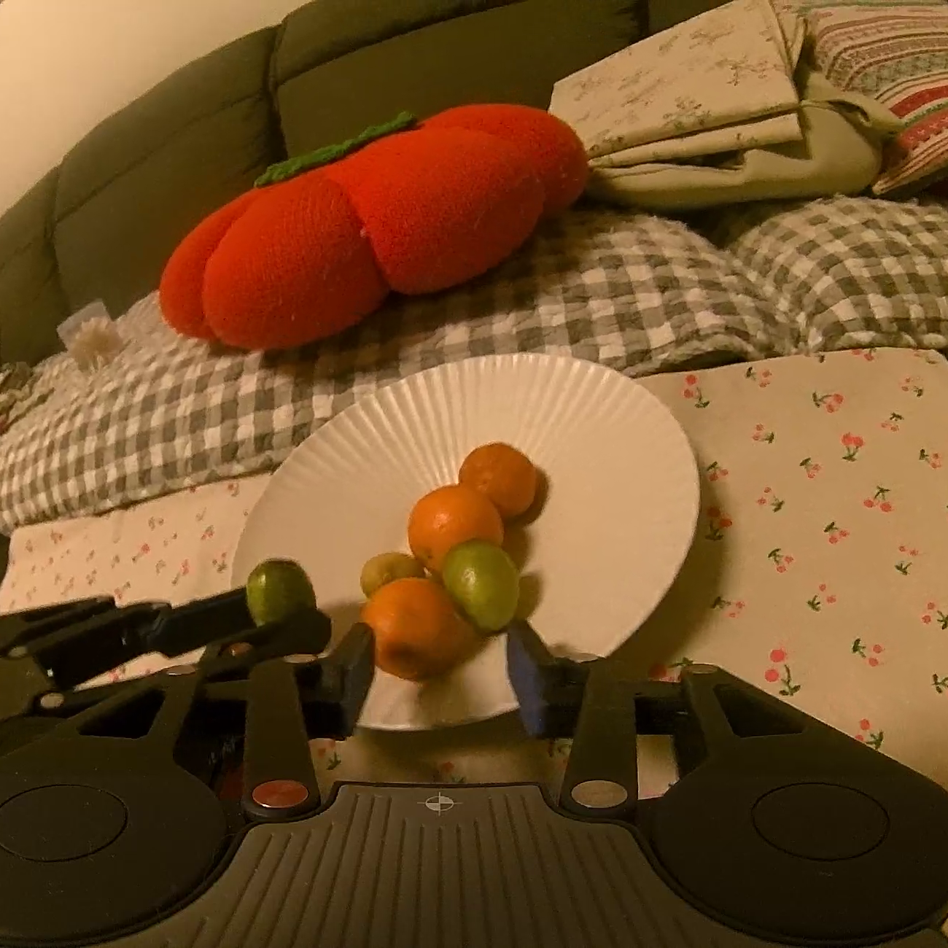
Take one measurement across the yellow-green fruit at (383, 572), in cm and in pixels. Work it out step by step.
Physical span ≈ 2.6 cm
Edge pixels: (360, 581), (416, 560)
Apparent span = √((416 − 360)² + (581 − 560)²) = 60 px
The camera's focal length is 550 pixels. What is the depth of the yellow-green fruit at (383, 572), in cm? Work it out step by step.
Depth = focal length × physical span ÷ apparent span = 550 × 2.6 ÷ 60 = 23.8 cm
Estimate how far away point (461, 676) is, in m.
0.183
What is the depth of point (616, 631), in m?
0.163
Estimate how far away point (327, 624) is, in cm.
19.6
